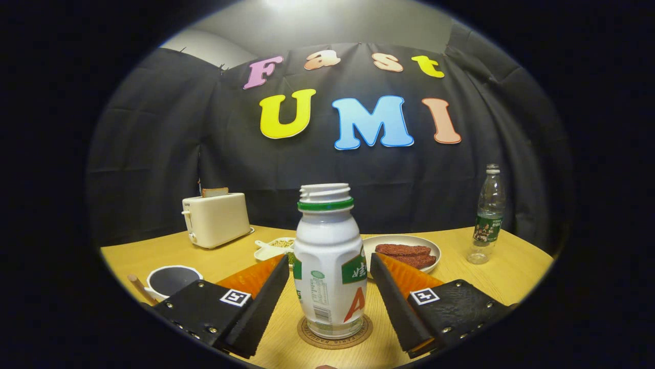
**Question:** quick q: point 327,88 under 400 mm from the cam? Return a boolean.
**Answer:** False

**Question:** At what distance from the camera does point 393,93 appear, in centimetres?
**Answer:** I'd estimate 55.6 cm.

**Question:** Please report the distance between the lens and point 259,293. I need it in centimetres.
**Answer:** I'd estimate 7.3 cm.

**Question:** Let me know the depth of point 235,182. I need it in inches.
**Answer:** Roughly 27.8 in.

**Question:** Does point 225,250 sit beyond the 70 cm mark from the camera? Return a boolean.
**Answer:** False

